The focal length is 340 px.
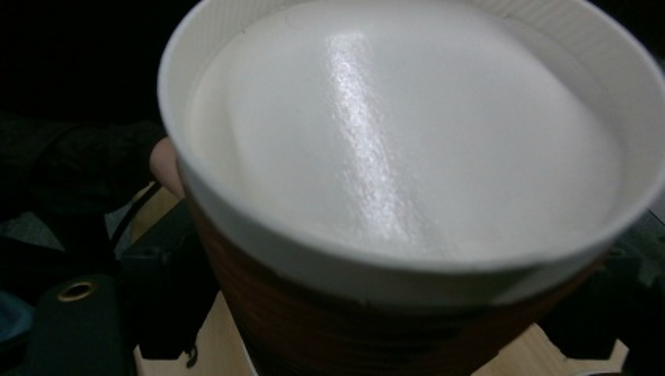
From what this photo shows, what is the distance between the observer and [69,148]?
377 millimetres

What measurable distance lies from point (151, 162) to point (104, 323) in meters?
0.35

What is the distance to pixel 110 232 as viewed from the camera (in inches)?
20.56

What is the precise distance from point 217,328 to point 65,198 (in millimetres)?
235

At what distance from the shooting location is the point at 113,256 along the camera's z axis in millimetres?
503

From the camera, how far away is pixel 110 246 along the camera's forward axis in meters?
0.51

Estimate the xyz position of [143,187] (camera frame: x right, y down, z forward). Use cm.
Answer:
(-22.1, 0.0, 39.8)

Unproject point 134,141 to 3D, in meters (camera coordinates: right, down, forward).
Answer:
(-0.217, -0.050, 0.372)

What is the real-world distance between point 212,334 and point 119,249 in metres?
0.21

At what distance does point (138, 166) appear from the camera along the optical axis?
37.5cm

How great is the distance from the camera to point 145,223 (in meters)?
0.51

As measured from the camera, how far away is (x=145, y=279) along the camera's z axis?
0.210 ft

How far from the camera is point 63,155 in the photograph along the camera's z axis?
0.38m

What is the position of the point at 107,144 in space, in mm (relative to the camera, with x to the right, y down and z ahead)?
(-249, -48, 376)

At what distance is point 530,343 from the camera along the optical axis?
392 mm
